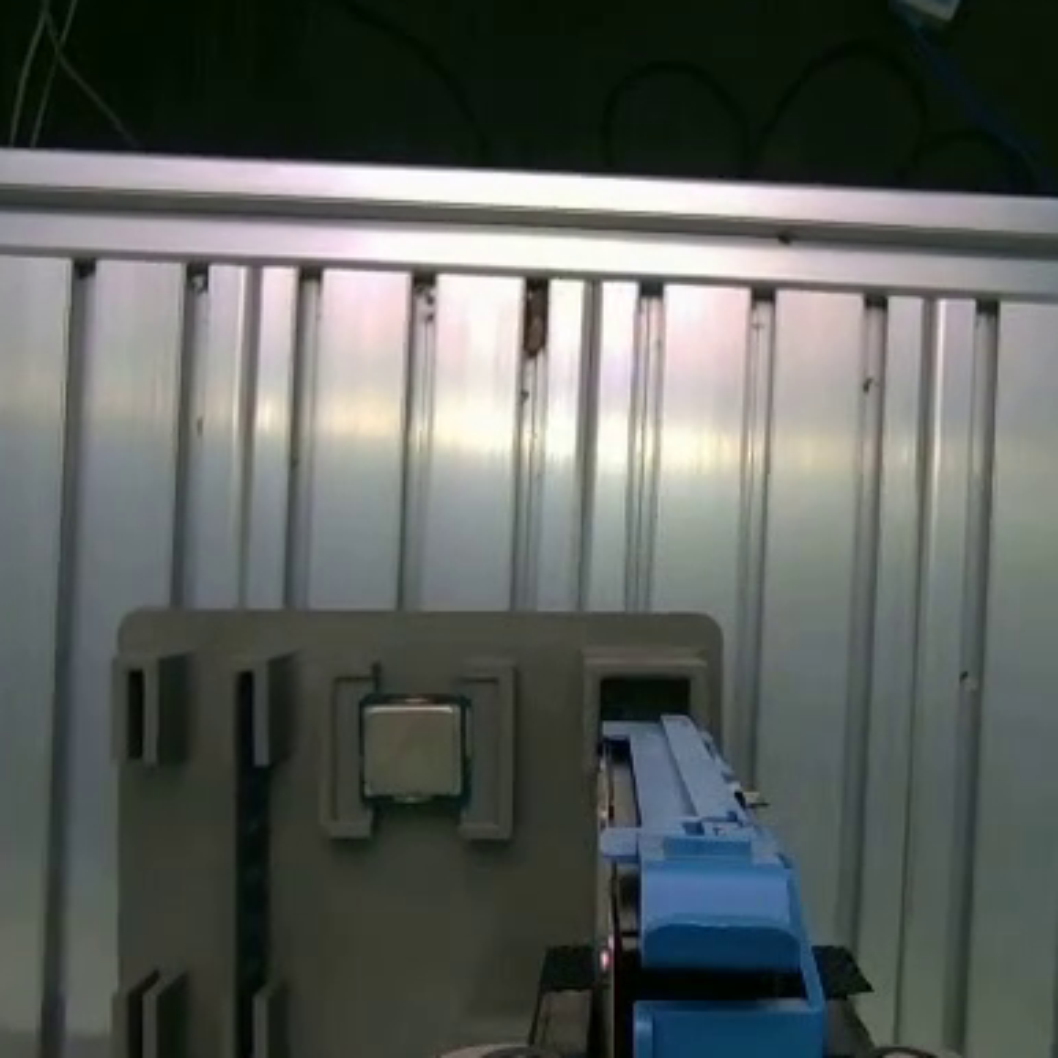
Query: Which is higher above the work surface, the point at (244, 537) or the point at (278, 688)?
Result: the point at (278, 688)
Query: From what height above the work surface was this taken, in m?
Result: 0.383 m
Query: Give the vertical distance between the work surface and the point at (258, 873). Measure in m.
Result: 0.017 m
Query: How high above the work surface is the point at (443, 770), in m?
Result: 0.021 m
